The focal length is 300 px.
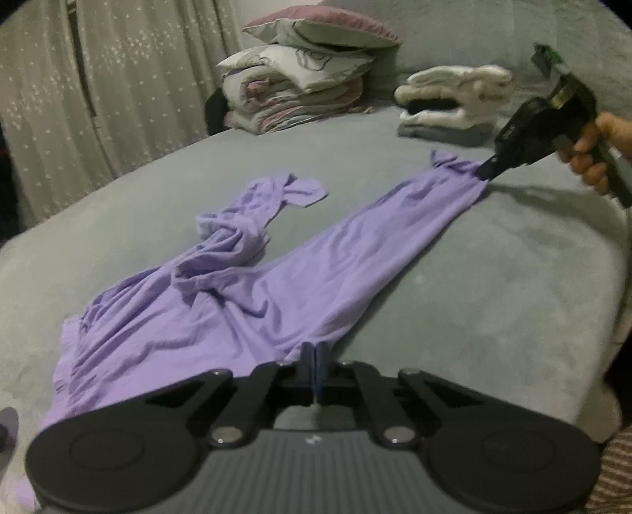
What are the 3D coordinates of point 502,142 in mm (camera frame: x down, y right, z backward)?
(-143, 200, -240)

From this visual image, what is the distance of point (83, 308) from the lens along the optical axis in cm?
28.2

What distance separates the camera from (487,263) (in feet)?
0.700

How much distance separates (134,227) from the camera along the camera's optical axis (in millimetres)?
458

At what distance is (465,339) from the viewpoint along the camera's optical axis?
0.164 meters

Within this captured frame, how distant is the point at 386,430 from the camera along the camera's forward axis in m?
0.062

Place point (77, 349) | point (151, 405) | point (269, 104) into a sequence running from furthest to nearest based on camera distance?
point (269, 104)
point (77, 349)
point (151, 405)

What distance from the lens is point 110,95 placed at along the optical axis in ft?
5.028

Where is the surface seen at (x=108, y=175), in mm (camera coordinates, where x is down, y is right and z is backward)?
(-821, -1635, -1830)

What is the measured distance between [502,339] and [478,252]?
0.317 ft

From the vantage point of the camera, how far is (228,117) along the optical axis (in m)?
1.633

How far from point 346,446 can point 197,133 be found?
2.555 metres

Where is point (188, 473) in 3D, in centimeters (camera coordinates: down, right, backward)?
(3.9, -2.5, -4.5)

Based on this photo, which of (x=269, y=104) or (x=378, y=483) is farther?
(x=269, y=104)

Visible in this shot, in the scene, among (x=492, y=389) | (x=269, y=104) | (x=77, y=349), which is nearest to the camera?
(x=492, y=389)

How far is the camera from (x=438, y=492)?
0.134ft

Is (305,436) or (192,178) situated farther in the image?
(192,178)

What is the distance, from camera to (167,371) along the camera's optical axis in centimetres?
18.1

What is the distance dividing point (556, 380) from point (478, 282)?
97 mm

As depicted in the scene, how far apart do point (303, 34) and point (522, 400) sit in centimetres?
108.2

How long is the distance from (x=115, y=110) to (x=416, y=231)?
2465mm

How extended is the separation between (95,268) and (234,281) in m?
0.305

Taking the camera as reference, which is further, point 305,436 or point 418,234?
point 418,234
